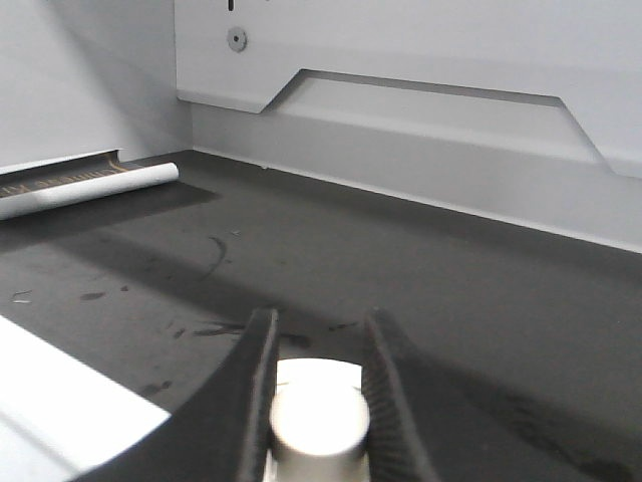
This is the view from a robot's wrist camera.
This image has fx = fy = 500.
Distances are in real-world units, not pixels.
A straight line from the point at (250, 131) to the point at (312, 275) would be 61.6 cm long.
A straight line from the point at (111, 149) to the point at (330, 188) would be 50.5 cm long.
A straight line from the point at (152, 53) to the point at (38, 434) would be 96.9 cm long.
The point at (111, 149) sits 111.9 cm from the camera.
Looking through the camera, the point at (38, 434) is about 38.5 cm away.
Measured from the camera, the point at (152, 53) is 115.5 cm away.
